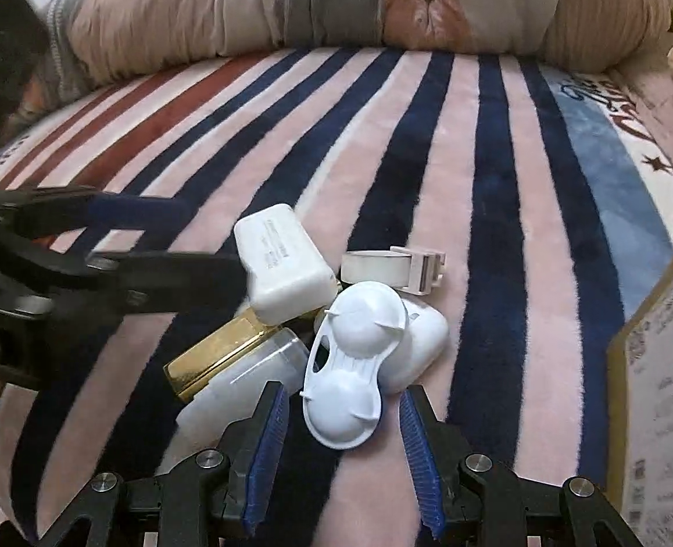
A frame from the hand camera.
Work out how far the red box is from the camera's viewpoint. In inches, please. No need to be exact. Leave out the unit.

Not in view

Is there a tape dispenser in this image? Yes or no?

Yes

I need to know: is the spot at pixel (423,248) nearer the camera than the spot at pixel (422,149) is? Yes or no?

Yes

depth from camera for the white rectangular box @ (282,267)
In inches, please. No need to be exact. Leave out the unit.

6

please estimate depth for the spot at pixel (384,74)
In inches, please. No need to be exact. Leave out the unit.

15

